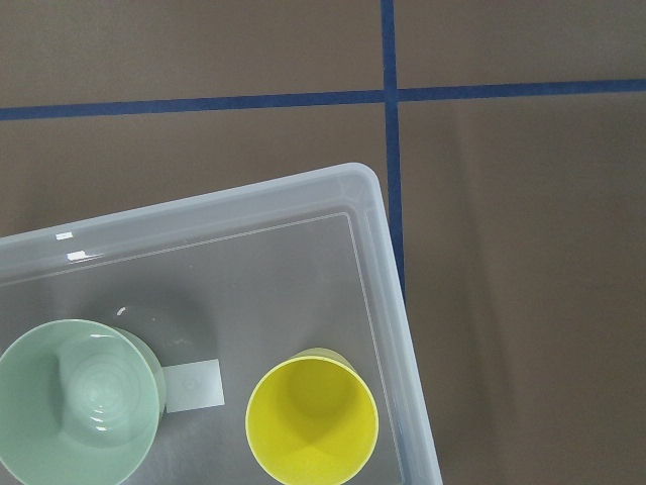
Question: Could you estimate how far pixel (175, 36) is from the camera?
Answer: 36.7 centimetres

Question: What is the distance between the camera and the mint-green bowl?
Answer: 35.0 centimetres

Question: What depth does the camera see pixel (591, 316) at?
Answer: 35.3 centimetres

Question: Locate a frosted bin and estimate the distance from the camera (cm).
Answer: (253, 293), 35.8 centimetres

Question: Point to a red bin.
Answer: Can't see any red bin

